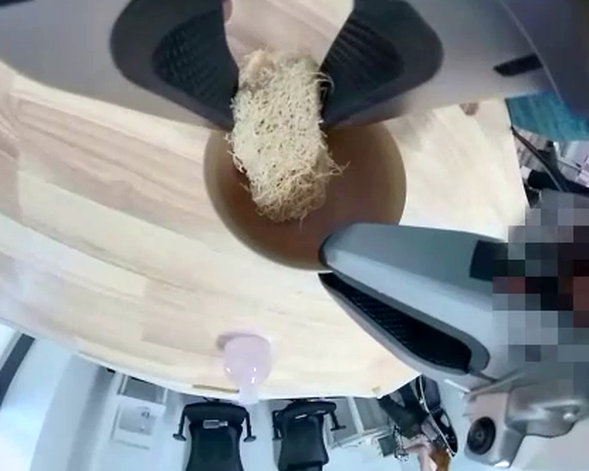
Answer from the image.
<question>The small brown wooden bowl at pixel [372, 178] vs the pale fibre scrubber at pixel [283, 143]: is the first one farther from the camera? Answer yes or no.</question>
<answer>yes</answer>
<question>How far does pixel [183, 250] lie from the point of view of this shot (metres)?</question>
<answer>0.214</answer>
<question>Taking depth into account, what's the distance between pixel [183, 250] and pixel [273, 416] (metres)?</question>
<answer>2.322</answer>
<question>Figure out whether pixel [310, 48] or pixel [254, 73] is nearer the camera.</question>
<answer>pixel [254, 73]</answer>
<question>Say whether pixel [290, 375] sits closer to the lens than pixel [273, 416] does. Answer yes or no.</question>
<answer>yes</answer>
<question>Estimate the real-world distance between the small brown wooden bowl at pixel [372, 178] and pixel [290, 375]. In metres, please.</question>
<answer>0.459</answer>
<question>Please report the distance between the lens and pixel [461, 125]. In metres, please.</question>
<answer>0.199</answer>
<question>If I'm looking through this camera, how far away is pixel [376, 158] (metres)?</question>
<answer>0.133</answer>
